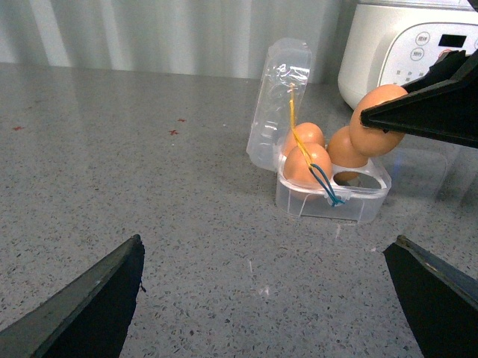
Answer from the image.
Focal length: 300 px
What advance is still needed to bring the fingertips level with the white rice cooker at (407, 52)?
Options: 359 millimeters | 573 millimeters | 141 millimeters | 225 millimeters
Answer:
359 millimeters
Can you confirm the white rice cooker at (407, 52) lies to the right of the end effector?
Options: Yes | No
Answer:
Yes
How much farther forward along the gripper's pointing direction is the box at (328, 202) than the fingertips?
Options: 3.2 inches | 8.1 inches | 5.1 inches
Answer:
5.1 inches
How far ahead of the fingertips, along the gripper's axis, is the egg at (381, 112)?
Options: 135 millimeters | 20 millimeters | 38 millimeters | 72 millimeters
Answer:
135 millimeters
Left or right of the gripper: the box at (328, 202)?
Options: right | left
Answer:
right
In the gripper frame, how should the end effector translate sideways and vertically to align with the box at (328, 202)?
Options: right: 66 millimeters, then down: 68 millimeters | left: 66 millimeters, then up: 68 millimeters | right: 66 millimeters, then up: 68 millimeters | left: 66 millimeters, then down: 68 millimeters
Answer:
right: 66 millimeters, then down: 68 millimeters
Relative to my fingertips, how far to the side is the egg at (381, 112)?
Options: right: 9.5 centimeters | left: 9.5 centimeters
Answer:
right: 9.5 centimeters
